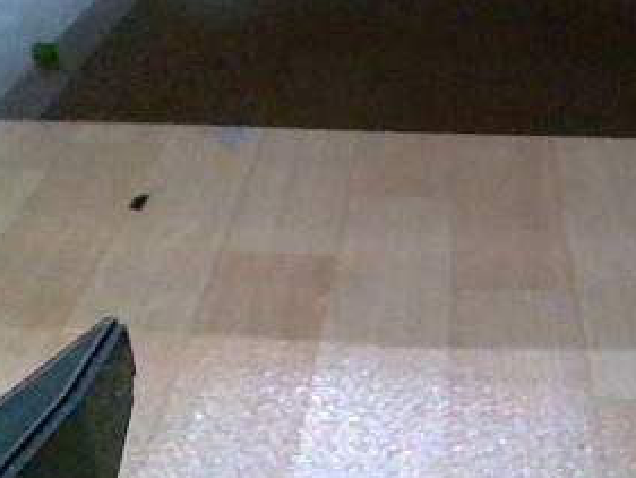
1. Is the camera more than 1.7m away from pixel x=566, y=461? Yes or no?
no
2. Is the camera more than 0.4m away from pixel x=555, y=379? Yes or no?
yes
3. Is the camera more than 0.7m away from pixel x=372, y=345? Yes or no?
yes
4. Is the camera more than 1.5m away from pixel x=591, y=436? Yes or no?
no
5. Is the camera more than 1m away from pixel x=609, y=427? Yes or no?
no
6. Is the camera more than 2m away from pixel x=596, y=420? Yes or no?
no
